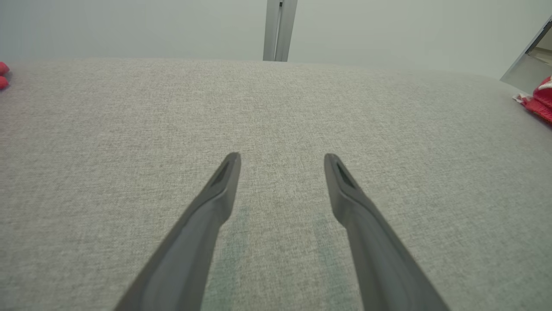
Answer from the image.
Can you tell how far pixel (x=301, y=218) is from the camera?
129 millimeters.
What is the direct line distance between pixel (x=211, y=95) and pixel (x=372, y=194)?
174 millimeters.
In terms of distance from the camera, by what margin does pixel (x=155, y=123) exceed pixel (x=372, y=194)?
24 millimeters.
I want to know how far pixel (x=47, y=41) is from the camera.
468 millimeters.
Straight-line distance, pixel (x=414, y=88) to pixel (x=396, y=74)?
59 millimeters.
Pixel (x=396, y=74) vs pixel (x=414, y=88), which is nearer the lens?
Pixel (x=414, y=88).
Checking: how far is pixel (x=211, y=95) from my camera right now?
215 millimeters.
